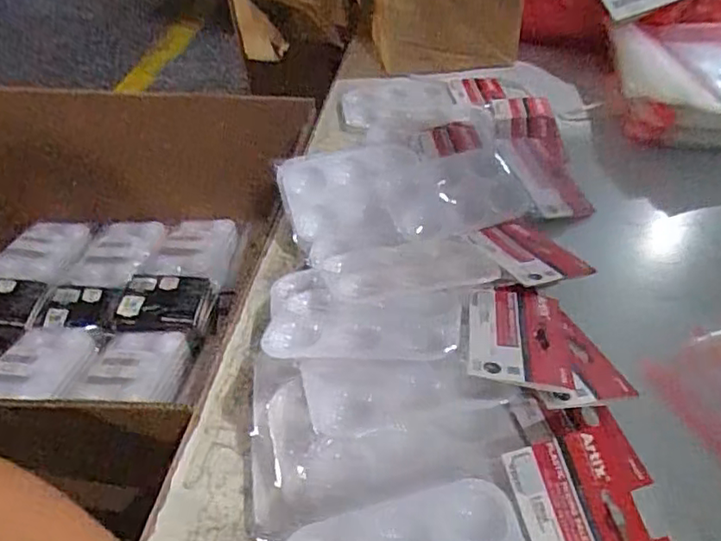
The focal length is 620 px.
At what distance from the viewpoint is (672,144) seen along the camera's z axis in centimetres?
61.1

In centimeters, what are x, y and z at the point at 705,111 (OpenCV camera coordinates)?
(34.9, -16.2, 59.2)

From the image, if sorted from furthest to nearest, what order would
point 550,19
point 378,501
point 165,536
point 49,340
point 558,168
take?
point 550,19 > point 49,340 > point 558,168 > point 165,536 > point 378,501

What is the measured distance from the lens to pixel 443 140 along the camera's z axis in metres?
0.588

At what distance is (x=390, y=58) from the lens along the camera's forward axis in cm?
96.2

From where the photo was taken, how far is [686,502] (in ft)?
1.181

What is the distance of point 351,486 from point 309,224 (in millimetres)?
257

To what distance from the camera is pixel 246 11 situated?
0.949m

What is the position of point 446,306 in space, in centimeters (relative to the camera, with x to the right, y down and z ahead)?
(5.9, 2.4, 41.1)

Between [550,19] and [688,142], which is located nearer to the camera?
[688,142]

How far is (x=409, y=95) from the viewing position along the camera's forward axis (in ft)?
2.367

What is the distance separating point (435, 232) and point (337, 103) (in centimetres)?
27.2

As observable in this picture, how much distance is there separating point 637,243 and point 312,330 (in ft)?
1.082

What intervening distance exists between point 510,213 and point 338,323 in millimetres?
209

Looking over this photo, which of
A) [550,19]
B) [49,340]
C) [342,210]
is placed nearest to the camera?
[342,210]

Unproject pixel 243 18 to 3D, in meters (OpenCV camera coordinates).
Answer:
(-0.176, -0.386, 0.975)

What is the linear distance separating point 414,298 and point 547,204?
0.189 meters

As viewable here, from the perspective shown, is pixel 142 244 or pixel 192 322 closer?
pixel 192 322

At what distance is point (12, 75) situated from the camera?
0.785 m

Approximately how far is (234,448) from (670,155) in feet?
1.678

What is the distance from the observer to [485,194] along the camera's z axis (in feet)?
1.773

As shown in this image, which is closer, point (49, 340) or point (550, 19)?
point (49, 340)

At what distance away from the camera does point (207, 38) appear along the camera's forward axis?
1080mm
